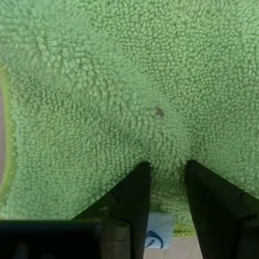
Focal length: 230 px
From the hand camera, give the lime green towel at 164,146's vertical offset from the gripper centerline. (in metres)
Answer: up: 0.014 metres
